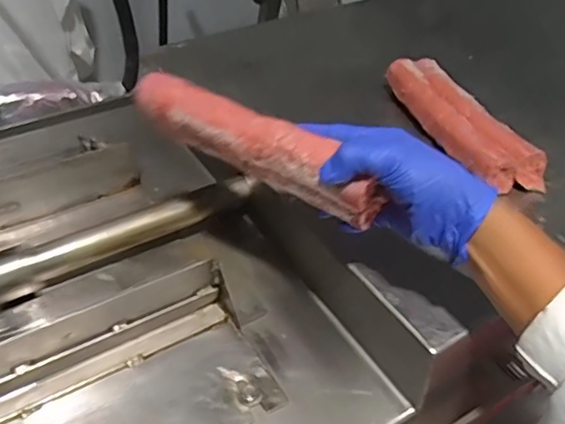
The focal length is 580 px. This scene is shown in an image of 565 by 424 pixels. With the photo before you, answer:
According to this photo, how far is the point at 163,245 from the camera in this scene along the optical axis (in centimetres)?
63.6

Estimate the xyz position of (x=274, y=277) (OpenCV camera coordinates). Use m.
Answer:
(-0.009, 0.068, 0.602)

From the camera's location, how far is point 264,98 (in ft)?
2.616

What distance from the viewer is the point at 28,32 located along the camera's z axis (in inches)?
61.41

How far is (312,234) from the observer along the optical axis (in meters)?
0.544

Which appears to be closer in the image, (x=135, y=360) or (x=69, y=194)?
(x=135, y=360)

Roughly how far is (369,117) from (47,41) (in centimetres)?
122.5

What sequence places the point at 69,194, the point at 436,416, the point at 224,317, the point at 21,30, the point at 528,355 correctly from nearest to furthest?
the point at 528,355 < the point at 436,416 < the point at 224,317 < the point at 69,194 < the point at 21,30

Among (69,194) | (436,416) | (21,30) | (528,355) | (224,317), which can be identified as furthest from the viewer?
(21,30)

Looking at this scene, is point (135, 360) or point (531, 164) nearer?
point (135, 360)

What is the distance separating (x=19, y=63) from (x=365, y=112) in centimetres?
127.4

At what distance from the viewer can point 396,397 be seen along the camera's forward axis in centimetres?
49.7

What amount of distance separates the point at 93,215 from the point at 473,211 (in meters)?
0.458

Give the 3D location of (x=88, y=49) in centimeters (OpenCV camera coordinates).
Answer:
(-60.7, -50.9, 180.9)

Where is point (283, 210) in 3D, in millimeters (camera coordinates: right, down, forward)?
(1, -1, 591)

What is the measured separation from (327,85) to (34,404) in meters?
0.539

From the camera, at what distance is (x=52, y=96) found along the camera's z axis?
39.64 inches

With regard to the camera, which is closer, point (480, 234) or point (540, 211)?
point (480, 234)

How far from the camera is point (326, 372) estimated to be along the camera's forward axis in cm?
52.2

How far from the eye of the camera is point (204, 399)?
493mm

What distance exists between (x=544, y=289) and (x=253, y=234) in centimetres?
34.6

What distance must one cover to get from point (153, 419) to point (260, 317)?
0.139 m

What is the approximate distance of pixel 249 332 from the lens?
0.548 m
